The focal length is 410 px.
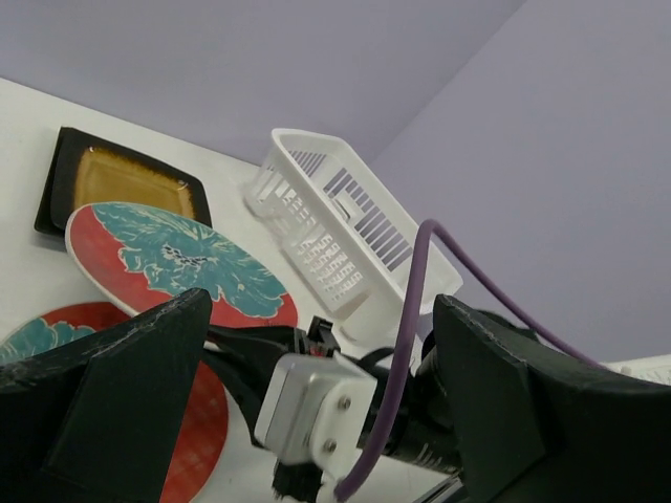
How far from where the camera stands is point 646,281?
68.1cm

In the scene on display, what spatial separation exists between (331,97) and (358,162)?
15.0cm

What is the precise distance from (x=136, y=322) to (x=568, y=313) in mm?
807

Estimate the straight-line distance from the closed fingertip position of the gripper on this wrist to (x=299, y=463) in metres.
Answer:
0.076

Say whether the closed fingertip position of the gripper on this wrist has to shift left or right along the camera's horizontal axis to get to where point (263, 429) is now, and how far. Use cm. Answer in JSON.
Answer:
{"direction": "left", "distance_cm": 2.6}

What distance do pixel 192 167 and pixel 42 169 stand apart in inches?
9.97

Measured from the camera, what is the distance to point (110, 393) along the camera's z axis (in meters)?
0.085

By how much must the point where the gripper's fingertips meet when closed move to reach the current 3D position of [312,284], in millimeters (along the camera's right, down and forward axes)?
(-33, 34, 567)

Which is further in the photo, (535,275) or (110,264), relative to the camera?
(535,275)

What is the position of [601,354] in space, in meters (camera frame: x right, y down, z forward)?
(0.464, 0.173, 0.711)

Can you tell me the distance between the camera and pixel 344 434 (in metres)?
0.182

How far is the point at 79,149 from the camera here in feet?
1.723

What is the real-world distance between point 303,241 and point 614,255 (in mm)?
543

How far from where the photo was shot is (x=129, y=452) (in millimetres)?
93

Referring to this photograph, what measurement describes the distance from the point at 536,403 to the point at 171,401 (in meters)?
0.095

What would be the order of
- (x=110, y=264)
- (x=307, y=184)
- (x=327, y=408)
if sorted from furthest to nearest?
(x=307, y=184) > (x=110, y=264) > (x=327, y=408)

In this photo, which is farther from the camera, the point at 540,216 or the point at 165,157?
the point at 540,216

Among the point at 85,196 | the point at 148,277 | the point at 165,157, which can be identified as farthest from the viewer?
the point at 165,157

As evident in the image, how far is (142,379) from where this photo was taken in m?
0.099

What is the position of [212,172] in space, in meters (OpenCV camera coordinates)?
(-0.228, -0.154, 0.761)

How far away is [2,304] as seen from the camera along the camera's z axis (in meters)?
0.377

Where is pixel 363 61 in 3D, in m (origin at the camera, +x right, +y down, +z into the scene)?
(0.055, -0.384, 0.811)

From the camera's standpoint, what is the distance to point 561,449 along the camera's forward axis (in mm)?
67

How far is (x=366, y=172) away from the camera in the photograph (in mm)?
918

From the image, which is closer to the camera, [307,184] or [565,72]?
[307,184]

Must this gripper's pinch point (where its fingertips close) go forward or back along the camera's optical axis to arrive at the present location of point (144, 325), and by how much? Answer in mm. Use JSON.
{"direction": "back", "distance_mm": 45}

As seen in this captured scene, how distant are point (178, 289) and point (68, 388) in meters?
0.299
